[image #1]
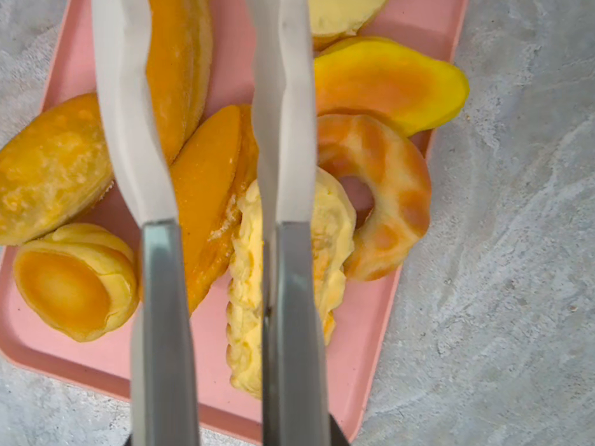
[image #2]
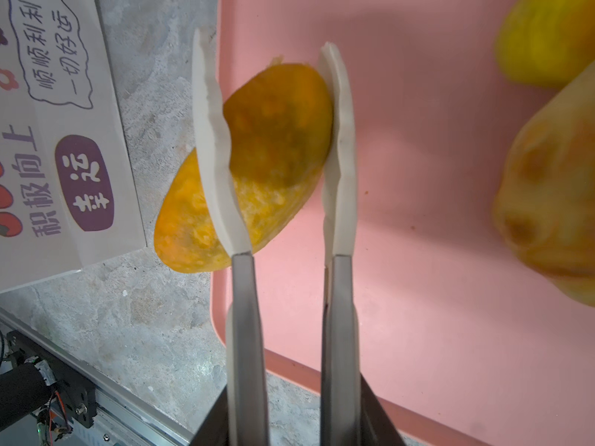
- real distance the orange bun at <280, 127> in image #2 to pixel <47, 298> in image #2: 44 cm.
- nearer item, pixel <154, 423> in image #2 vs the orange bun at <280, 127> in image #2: The orange bun at <280, 127> in image #2.
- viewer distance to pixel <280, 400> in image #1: 7 cm.
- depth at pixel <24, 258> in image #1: 24 cm.
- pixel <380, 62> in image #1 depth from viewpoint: 26 cm.
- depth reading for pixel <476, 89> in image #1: 32 cm.
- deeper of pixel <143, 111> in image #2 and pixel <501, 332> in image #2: Pixel <143, 111> in image #2.
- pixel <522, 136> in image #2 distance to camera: 10 cm.
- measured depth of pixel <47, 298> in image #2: 34 cm.
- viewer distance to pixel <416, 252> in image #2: 15 cm.
